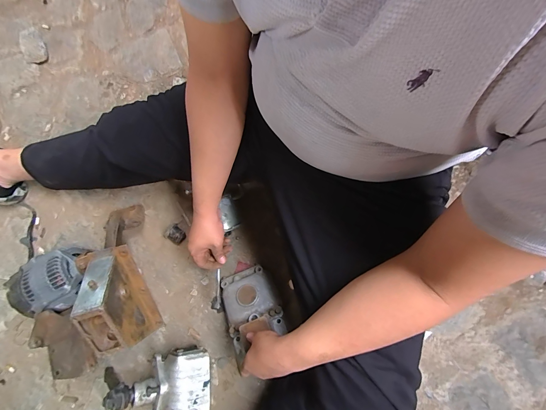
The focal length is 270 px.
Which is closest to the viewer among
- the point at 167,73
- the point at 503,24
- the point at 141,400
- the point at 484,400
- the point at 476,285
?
the point at 503,24

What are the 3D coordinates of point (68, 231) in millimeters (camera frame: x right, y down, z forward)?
(-562, 74, 735)

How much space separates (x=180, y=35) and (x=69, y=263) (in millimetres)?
741

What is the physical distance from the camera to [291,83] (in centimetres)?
31.5

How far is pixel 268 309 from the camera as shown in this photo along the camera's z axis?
599 mm

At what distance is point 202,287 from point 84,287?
0.874ft

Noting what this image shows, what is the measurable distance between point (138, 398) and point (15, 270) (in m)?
0.496

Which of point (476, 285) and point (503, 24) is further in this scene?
point (476, 285)

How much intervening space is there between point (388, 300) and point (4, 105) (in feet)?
3.817

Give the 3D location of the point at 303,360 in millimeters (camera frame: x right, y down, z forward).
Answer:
(43, 224, 385)

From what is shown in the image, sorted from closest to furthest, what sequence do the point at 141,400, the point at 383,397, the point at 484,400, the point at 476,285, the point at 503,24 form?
the point at 503,24 < the point at 476,285 < the point at 383,397 < the point at 141,400 < the point at 484,400

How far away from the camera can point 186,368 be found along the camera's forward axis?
0.536 m

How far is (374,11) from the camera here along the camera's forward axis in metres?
0.195

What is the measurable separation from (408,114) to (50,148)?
779 millimetres

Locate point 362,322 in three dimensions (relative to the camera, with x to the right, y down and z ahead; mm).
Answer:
(115, 151, 343)

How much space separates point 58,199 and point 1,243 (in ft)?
0.557

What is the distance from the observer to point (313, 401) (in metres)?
0.416

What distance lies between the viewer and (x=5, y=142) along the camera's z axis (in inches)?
31.68

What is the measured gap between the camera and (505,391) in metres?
0.580

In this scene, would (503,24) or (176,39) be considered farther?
(176,39)

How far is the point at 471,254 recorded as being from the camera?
25.1 centimetres

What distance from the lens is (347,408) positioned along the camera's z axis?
1.247 feet

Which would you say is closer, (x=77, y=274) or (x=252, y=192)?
(x=77, y=274)
